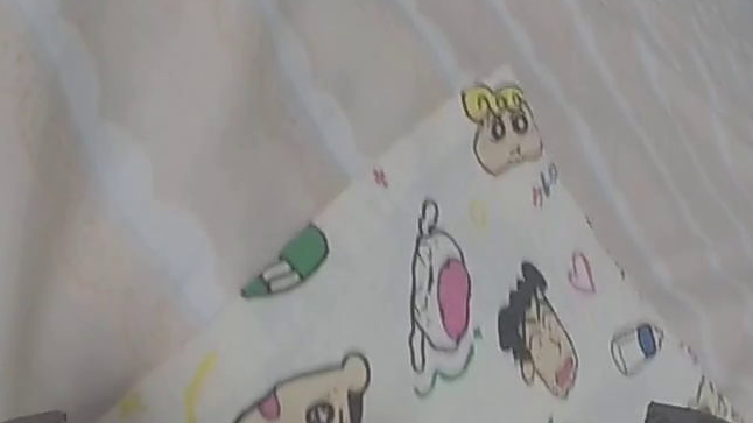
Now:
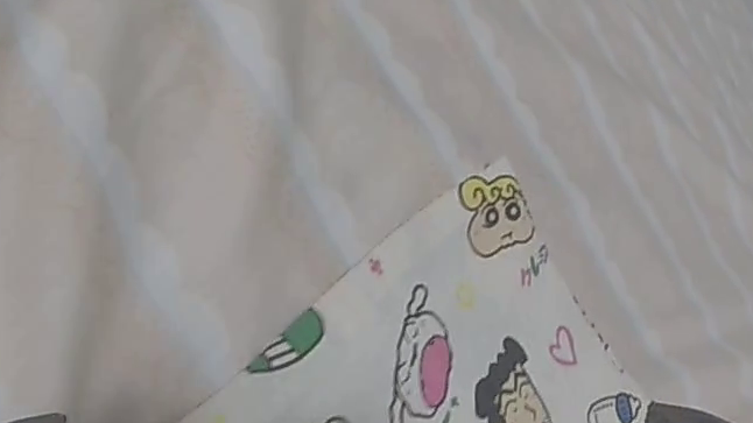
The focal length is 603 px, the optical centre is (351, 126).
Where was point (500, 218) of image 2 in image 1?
[507, 131]
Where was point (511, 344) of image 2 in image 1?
[529, 269]
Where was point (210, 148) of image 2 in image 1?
[184, 36]
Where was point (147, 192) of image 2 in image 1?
[110, 82]
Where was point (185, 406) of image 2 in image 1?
[169, 341]
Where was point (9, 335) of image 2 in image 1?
out of view
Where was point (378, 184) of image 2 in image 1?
[375, 89]
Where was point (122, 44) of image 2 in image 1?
out of view
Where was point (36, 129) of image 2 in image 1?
out of view
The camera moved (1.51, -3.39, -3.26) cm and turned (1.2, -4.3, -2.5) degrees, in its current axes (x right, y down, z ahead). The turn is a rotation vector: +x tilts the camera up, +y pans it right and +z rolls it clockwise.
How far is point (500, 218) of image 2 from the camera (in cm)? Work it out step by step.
Match in image 1: (507, 131)
Lens distortion: small
With the camera's turn undone = (507, 131) rotated by (-1.2, 4.3, 2.5) degrees = (556, 152)
Parallax in y = 152 − 218 = -66 px
Pixels from centre = 152 − 126 = 26 px
Depth = (focal length × move down − pixels from centre × move ahead) ÷ parallax = (603 × (-3.39) − 26 × (-3.26)) ÷ (-66) = (-2044.17 − (-84.76)) ÷ (-66) = -1959.41 ÷ (-66) = 29.7 cm
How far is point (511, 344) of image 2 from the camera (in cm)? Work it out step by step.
Match in image 1: (529, 269)
Lens distortion: too large to triangulate
Estimated depth ≈ 27.3 cm
